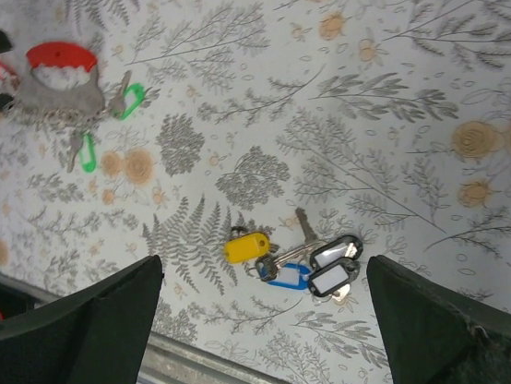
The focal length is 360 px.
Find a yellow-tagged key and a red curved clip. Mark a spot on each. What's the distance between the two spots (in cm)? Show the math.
Yellow-tagged key: pixel (250, 246), depth ≈ 33.6 cm
Red curved clip: pixel (62, 54), depth ≈ 41.8 cm
Difference in the image plane ≈ 31.2 cm
Depth difference = 41.8 - 33.6 = 8.2 cm
Total distance = √(difference in the image plane² + depth difference²) = √(31.2² + 8.2²) = 32.3 cm
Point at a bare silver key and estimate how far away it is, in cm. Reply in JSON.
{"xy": [76, 140], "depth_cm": 42.6}
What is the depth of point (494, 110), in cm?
25.2
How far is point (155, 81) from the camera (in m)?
0.371
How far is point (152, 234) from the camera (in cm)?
39.1
